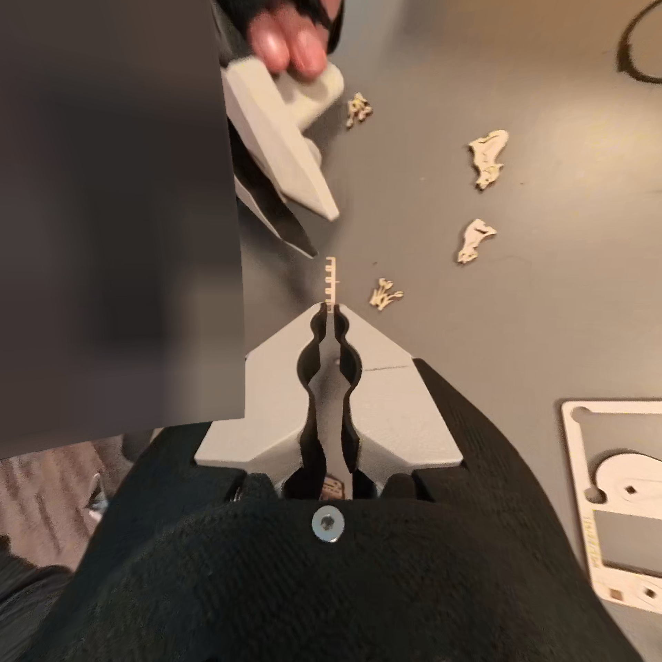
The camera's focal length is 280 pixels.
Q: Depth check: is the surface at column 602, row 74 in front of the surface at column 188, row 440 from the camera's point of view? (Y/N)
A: N
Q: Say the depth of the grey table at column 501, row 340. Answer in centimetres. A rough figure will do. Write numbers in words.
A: fifteen centimetres
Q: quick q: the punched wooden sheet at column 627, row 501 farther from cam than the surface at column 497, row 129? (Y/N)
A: N
